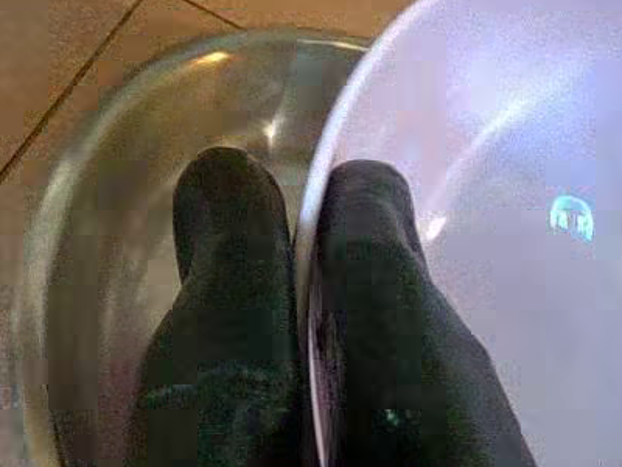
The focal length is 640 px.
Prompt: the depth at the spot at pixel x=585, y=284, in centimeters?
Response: 14.8 centimeters

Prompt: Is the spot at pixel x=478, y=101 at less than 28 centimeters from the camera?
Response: Yes

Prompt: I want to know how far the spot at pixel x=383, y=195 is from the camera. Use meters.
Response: 0.089 meters

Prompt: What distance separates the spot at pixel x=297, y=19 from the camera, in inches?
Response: 9.1 inches

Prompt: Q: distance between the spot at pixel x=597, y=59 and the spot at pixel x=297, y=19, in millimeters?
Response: 123 millimeters

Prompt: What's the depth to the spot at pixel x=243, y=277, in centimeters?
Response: 7.0 centimeters

